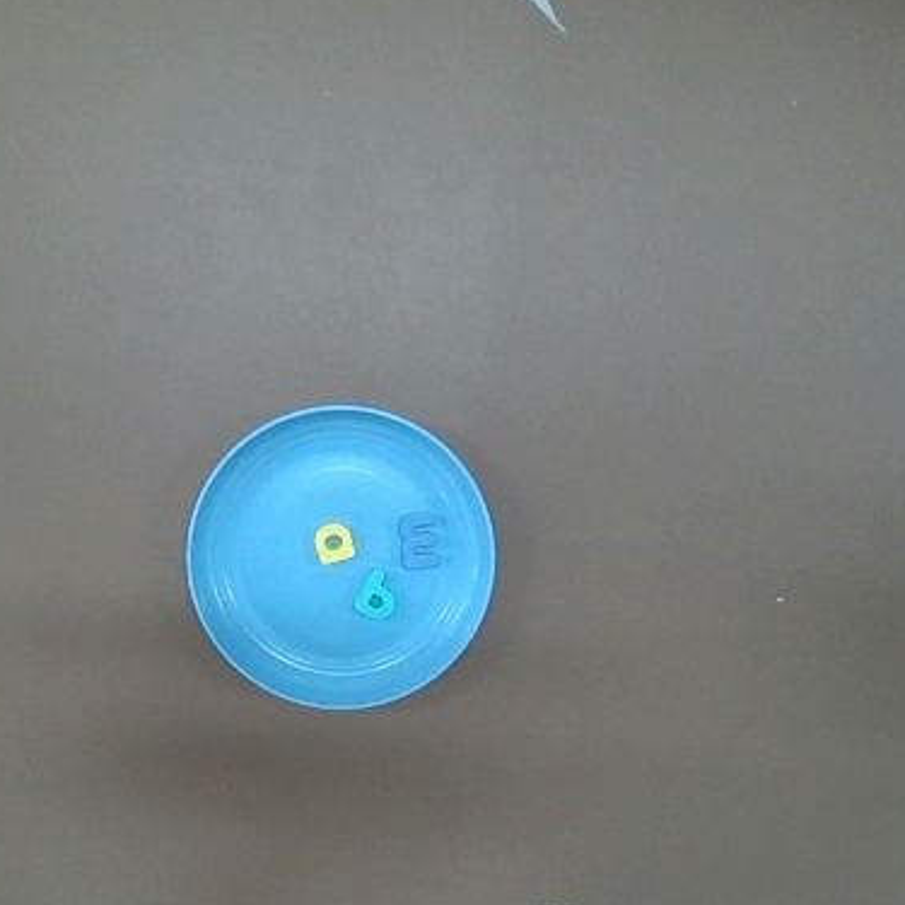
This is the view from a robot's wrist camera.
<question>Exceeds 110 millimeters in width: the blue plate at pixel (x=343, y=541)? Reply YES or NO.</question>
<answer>YES.</answer>
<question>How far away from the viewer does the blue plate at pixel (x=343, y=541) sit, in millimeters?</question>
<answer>~613 millimeters.</answer>
